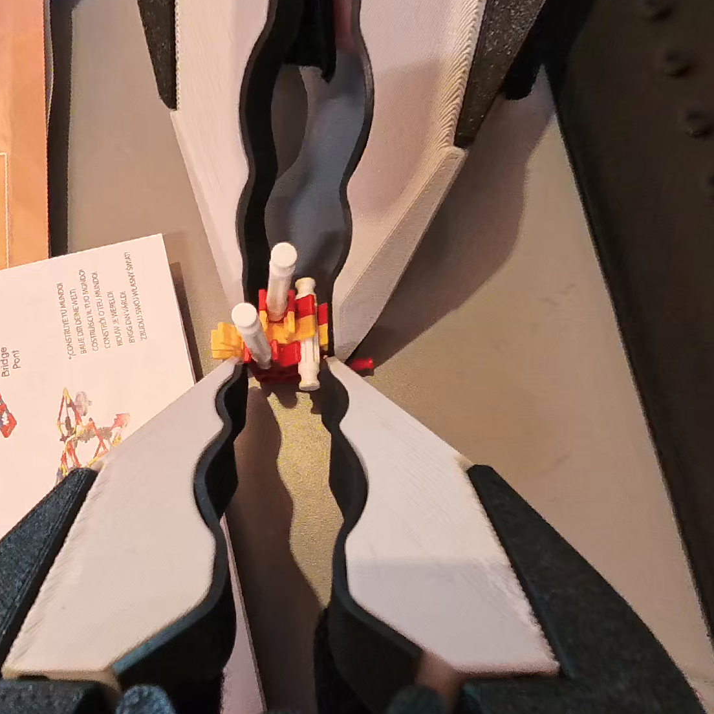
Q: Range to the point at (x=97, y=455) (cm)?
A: 14.3 cm
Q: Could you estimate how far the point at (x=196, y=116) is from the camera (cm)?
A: 13.6 cm
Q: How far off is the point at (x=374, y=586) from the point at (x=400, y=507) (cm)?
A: 1.7 cm
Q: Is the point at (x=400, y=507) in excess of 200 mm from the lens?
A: no
